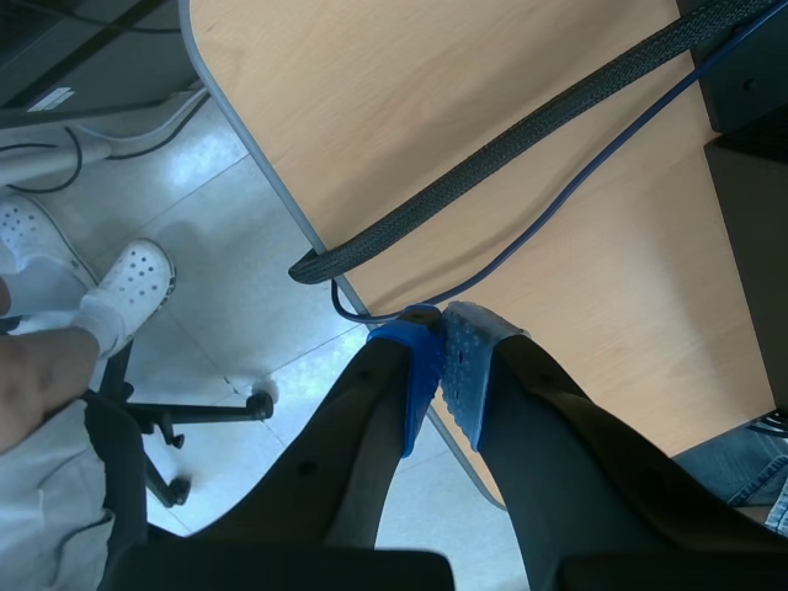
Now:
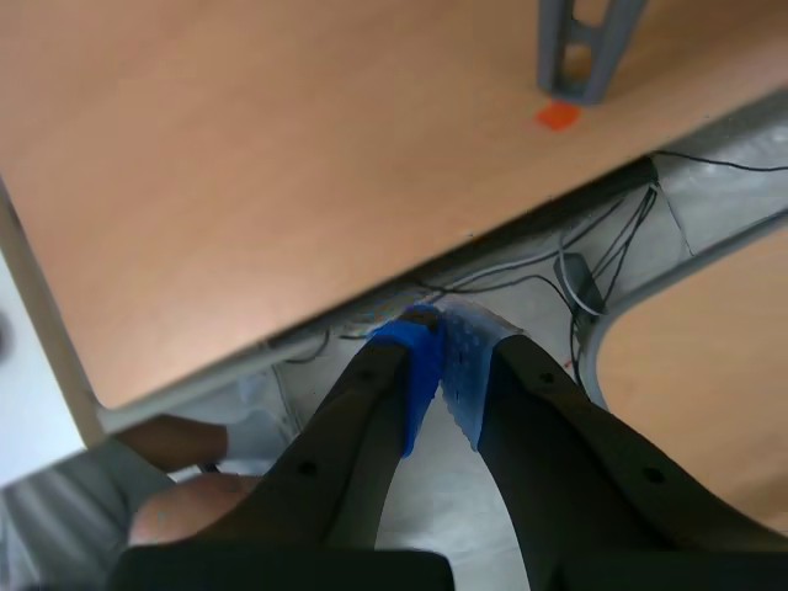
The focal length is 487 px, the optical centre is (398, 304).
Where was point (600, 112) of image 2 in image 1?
out of view
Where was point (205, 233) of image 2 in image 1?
out of view
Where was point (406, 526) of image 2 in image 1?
[244, 348]
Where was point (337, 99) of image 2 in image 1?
out of view
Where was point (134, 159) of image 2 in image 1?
out of view
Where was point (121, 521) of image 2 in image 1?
out of view
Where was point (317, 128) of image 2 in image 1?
out of view
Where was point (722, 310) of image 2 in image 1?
out of view
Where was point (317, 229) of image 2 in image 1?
out of view
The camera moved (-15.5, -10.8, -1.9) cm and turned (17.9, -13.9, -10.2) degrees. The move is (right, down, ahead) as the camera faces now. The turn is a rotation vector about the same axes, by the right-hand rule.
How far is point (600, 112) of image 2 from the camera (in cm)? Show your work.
Same point in image 1: out of view, so can't triangulate
Depth by eye ≈ 31.9 cm
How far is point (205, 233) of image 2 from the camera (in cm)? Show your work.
Same point in image 1: out of view, so can't triangulate
Depth by eye ≈ 40.9 cm
